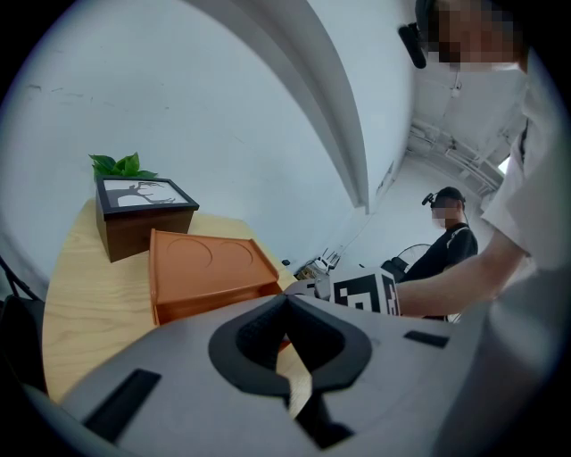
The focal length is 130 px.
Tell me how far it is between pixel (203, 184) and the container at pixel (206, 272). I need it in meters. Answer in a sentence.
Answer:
It comes to 0.363m.
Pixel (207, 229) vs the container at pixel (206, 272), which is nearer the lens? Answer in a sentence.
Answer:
The container at pixel (206, 272) is closer.
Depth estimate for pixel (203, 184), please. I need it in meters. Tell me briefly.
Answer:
Around 0.433m.
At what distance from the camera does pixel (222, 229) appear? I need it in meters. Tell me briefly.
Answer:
Estimated at 0.484m.
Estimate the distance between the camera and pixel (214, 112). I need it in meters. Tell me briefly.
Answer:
0.311m or so.
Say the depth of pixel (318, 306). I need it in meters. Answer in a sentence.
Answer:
It's about 0.083m away.
